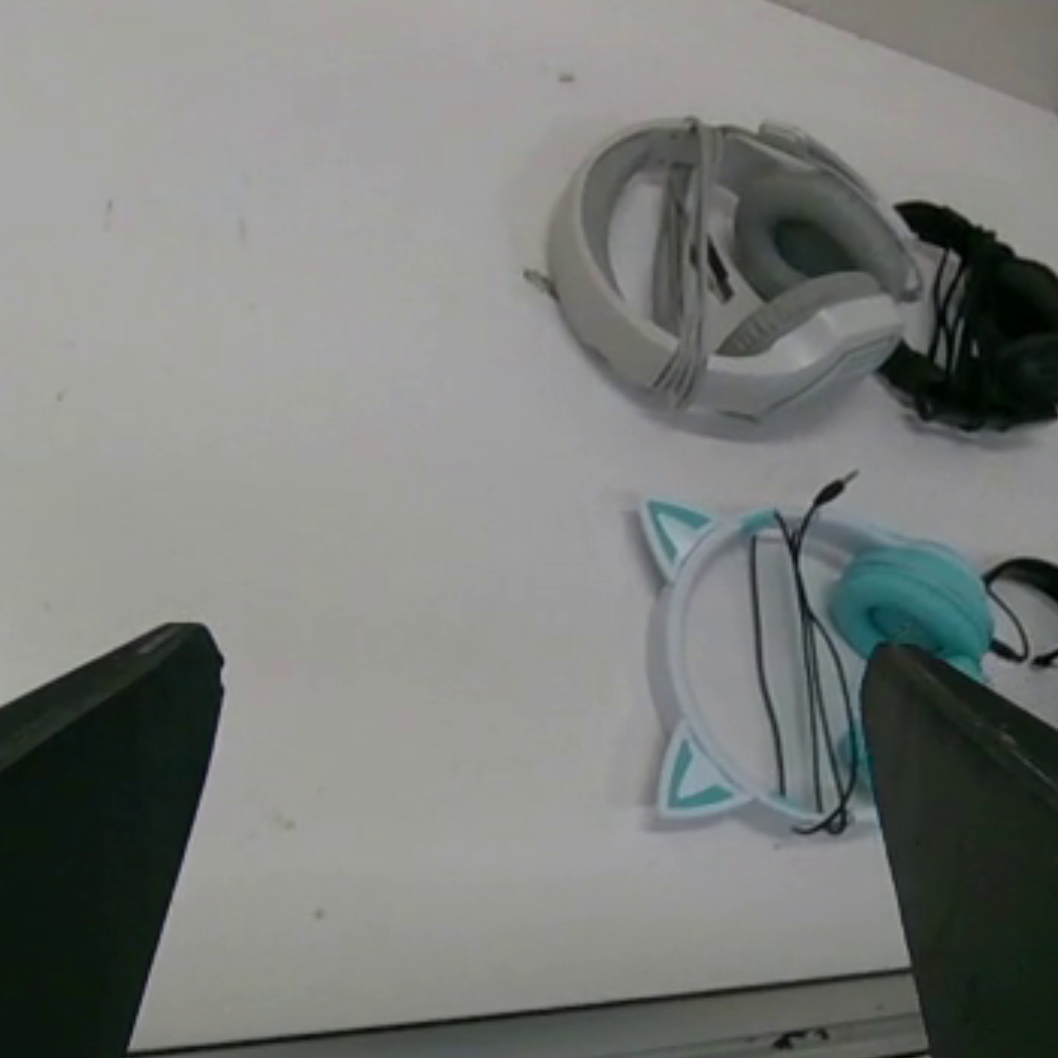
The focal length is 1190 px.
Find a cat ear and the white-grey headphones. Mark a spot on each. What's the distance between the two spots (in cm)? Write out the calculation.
Cat ear: pixel (675, 527), depth ≈ 66.0 cm
White-grey headphones: pixel (820, 249), depth ≈ 72.0 cm
Difference in the image plane ≈ 19.2 cm
Depth difference = 72.0 - 66.0 = 6.0 cm
Total distance = √(difference in the image plane² + depth difference²) = √(19.2² + 6.0²) = 20.1 cm
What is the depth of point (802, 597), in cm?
68.1
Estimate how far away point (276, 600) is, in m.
0.536
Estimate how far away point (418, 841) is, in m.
0.526
